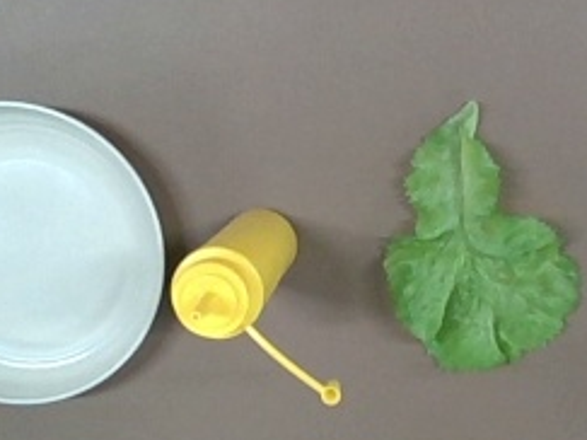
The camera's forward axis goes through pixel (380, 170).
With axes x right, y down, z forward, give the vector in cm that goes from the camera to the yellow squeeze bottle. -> -7.4, 5.2, 46.1
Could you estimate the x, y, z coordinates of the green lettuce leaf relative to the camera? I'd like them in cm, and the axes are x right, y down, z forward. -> 6.2, 6.1, 59.0
